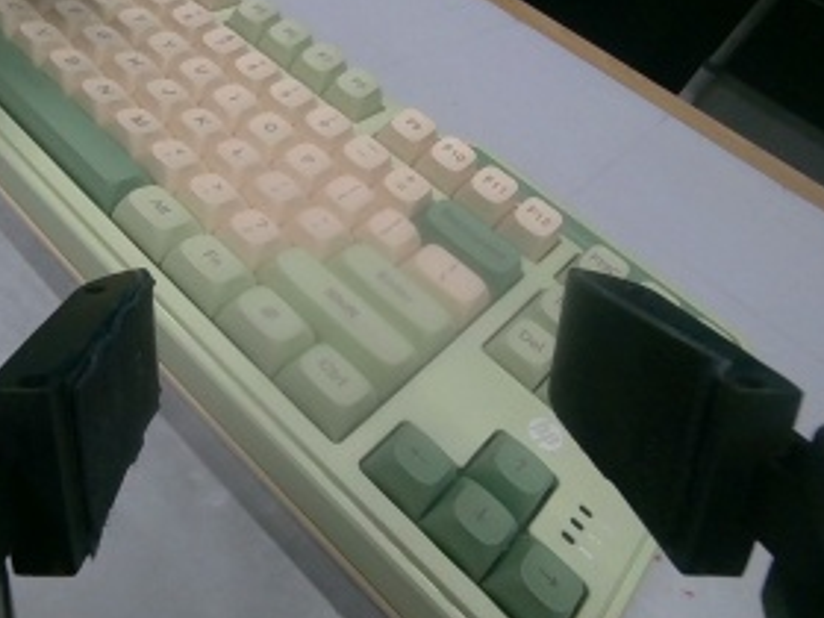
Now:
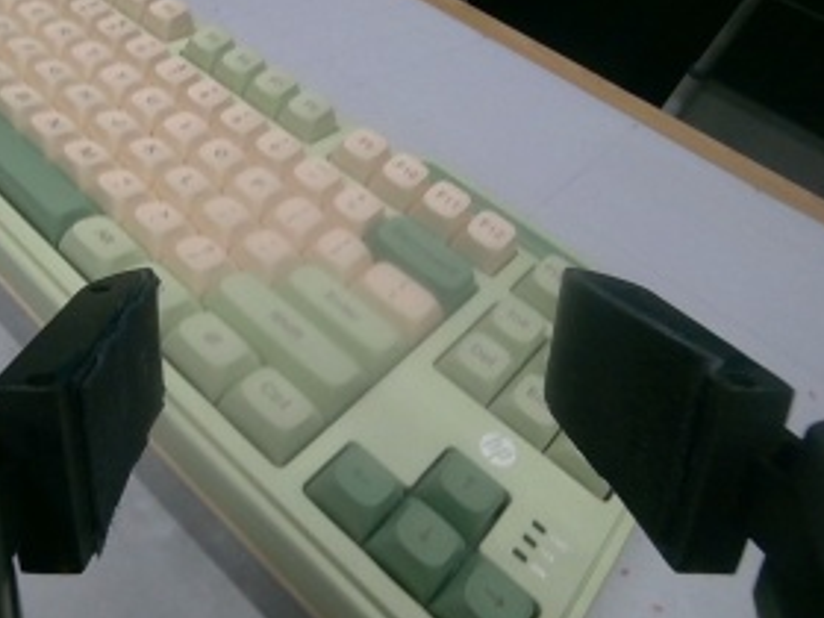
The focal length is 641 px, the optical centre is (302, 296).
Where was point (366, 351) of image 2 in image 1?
[419, 332]
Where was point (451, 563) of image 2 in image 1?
[504, 543]
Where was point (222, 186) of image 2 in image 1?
[273, 161]
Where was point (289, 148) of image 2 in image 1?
[339, 125]
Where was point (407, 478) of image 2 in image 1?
[459, 458]
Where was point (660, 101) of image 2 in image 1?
[678, 92]
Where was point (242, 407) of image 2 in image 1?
[301, 383]
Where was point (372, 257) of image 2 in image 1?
[421, 239]
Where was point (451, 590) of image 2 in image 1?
[503, 568]
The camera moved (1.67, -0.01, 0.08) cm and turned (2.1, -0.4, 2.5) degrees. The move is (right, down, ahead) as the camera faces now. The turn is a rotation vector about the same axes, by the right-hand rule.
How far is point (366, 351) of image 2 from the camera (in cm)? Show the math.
Same point in image 1: (419, 332)
Lens distortion: small
Without the rotation = (419, 332) rotated by (-2.1, 0.4, -2.5) degrees = (426, 350)
Shift in x = 426 - 366 = 60 px
Pixels from centre = 426 - 302 = 124 px
Depth = (focal length × move right - pixels from centre × move ahead) / shift = (641 × 1.67 - 124 × 0.08) / 60 = (1070.47 - 9.92) / 60 = 1060.55 / 60 = 17.7 cm
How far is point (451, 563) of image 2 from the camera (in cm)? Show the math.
Same point in image 1: (504, 543)
Lens distortion: small
Without the rotation = (504, 543) rotated by (-2.1, 0.4, -2.5) degrees = (523, 562)
Shift in x = 523 - 451 = 72 px
Pixels from centre = 523 - 302 = 221 px
Depth = (focal length × move right - pixels from centre × move ahead) / shift = (641 × 1.67 - 221 × 0.08) / 72 = (1070.47 - 17.68) / 72 = 1052.79 / 72 = 14.6 cm
